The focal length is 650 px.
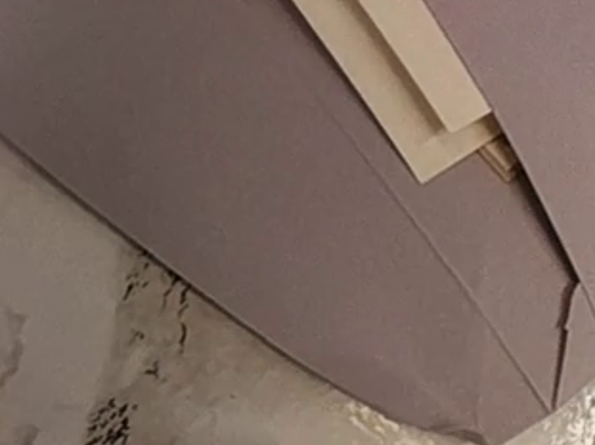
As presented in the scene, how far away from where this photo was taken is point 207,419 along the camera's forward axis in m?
0.10

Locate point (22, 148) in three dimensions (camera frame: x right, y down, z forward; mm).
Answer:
(-52, -14, 114)

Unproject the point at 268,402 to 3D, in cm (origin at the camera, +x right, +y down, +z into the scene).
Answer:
(-0.4, 3.0, 10.4)

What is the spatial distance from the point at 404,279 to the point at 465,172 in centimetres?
2.3

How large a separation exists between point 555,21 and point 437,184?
4.5 centimetres

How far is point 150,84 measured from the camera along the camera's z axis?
0.12 meters

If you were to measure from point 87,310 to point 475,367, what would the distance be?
0.07 m

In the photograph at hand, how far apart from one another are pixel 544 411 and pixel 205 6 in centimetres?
9.9

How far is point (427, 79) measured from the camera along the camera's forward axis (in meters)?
0.11

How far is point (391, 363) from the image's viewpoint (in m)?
0.11

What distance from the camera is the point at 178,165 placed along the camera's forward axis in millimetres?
114

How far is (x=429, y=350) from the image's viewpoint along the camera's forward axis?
106 mm

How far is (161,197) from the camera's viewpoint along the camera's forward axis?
0.369ft

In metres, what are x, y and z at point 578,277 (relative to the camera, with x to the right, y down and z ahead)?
(0.051, 0.010, 0.109)

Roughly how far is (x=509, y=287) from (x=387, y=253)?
0.074 feet

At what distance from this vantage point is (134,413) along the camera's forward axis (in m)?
0.10

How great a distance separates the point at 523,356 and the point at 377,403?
0.087 ft

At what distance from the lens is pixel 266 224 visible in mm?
112
